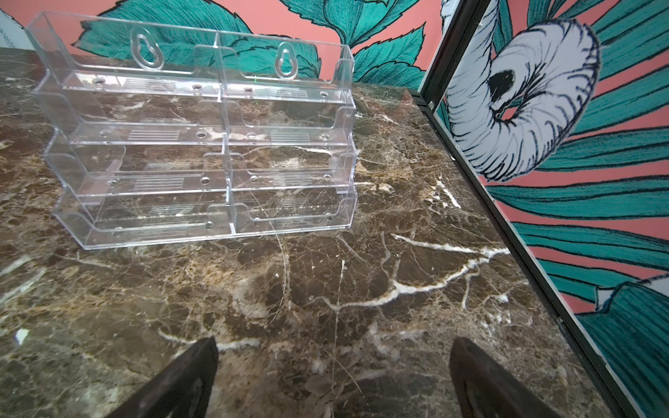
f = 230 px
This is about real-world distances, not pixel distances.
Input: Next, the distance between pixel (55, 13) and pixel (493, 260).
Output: Approx. 0.58 meters.
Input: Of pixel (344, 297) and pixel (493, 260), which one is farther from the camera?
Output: Pixel (493, 260).
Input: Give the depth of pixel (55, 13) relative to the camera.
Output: Approx. 0.30 meters.
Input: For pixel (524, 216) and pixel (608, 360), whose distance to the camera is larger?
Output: Pixel (524, 216).
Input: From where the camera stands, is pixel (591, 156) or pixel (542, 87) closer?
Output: Pixel (591, 156).
